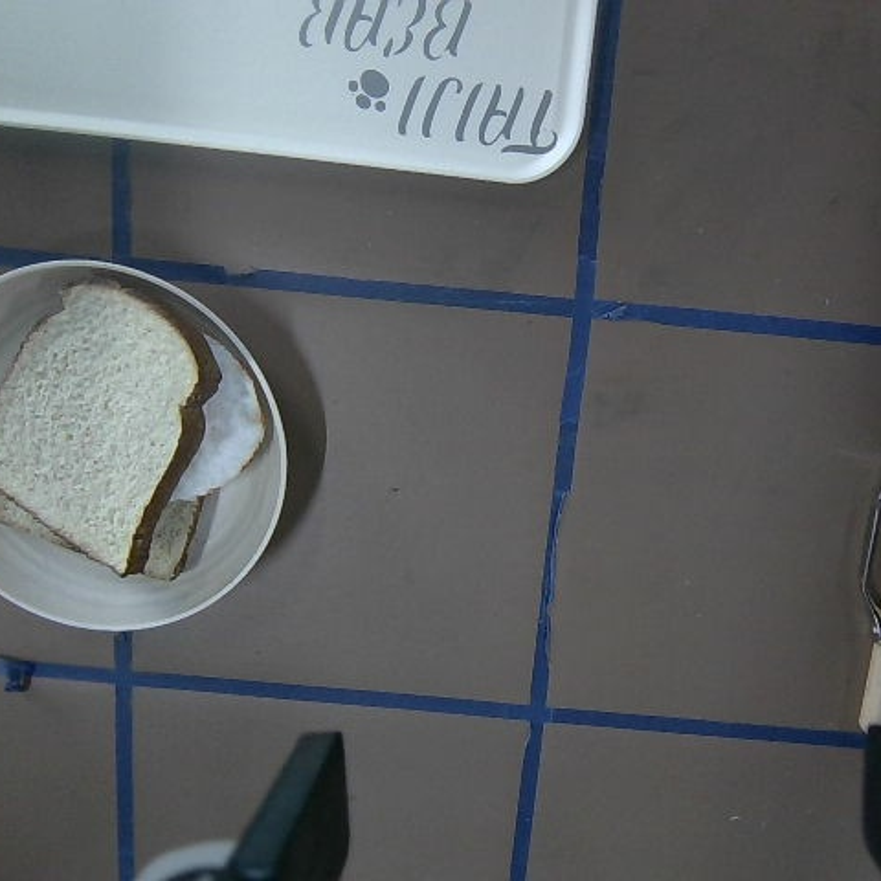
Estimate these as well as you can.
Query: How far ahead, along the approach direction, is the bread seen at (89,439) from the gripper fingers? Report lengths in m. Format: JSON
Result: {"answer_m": 0.27}
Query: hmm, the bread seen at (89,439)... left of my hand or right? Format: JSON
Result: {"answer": "left"}
